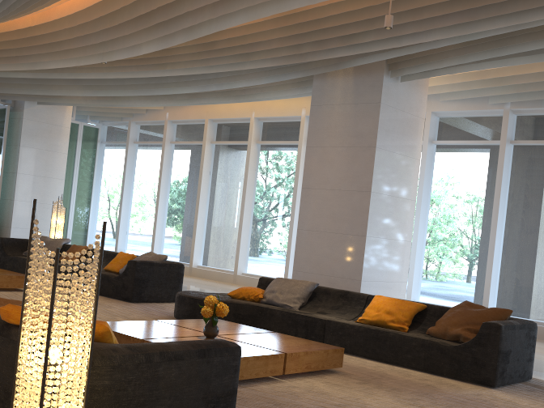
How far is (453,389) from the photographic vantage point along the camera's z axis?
600cm

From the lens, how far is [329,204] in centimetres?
1048

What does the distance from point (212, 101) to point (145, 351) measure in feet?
35.7

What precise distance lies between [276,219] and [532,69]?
19.8ft

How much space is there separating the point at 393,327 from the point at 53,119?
39.6 ft

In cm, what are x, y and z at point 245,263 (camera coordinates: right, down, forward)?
(-55, 126, 1508)

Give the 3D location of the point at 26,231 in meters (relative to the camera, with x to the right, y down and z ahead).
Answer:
(-5.70, 0.65, 16.60)

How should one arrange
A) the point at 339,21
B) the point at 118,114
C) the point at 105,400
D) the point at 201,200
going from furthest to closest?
the point at 118,114 > the point at 201,200 > the point at 339,21 > the point at 105,400

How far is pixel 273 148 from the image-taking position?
14894 millimetres

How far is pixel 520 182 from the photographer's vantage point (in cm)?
1138

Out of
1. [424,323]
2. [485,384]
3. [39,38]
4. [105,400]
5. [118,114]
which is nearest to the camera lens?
[105,400]

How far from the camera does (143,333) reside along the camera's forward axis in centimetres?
582

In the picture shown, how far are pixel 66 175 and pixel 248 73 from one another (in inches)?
309

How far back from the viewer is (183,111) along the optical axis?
16.5 meters

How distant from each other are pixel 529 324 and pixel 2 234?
13107mm

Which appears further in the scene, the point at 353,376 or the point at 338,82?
the point at 338,82

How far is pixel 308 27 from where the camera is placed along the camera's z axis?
9.22 metres

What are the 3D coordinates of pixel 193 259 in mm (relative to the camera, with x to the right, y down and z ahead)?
(-1745, 1227, 15818)

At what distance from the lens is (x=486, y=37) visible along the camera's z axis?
8.55 metres

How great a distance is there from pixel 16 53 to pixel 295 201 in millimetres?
5696

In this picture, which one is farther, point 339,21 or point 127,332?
point 339,21

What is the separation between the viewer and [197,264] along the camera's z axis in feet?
52.3

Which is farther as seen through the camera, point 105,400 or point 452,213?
point 452,213
